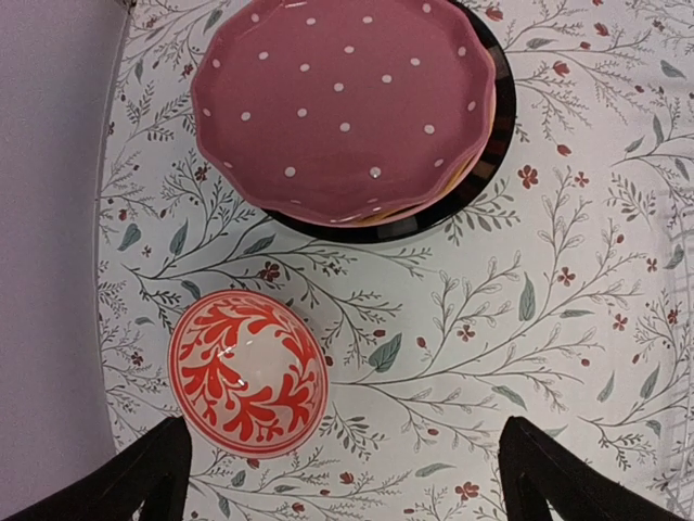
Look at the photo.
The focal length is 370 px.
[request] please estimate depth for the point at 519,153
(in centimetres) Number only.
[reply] 24.9
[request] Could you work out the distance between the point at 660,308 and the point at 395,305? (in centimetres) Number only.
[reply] 22.3
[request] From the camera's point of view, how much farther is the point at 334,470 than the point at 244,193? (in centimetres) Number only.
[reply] 6.0
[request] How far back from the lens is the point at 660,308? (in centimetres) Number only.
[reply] 22.0
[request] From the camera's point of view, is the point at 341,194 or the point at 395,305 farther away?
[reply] point at 395,305
